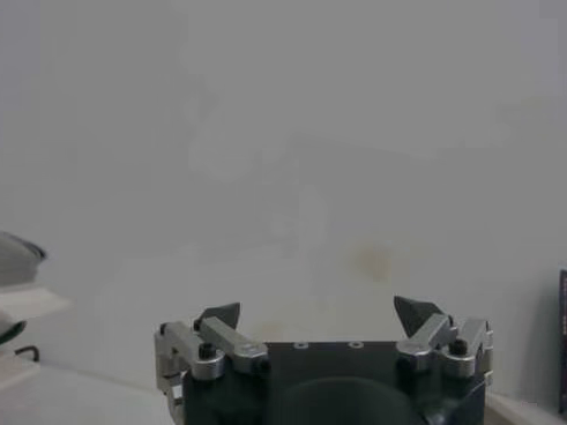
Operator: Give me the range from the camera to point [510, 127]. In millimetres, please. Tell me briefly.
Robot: Roughly 758 mm.
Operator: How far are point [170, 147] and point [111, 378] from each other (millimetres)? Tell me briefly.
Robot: Roughly 410 mm.
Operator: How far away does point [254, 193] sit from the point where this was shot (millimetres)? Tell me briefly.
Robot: Point [254, 193] sits about 712 mm away.
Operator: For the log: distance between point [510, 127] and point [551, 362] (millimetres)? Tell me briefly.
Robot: It's about 474 mm.
